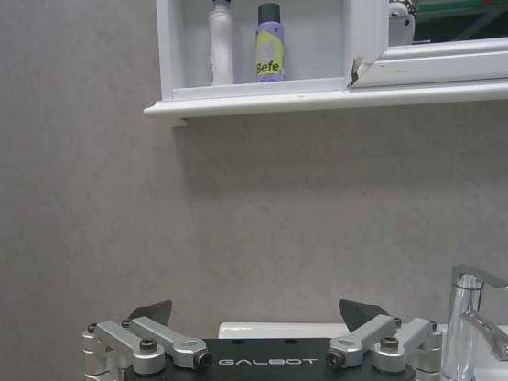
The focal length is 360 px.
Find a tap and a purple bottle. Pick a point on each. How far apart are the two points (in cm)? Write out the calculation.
Tap: at (467, 322), depth ~ 53.7 cm
Purple bottle: at (269, 49), depth ~ 53.9 cm
Difference across the image ~ 50.7 cm
Depth difference = 53.9 - 53.7 = 0.2 cm
Straight-line distance = sqrt(difference across the image**2 + depth difference**2) = sqrt(50.7**2 + 0.2**2) = 50.7 cm
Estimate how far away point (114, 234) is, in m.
0.694
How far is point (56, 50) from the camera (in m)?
0.661
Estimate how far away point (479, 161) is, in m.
0.588
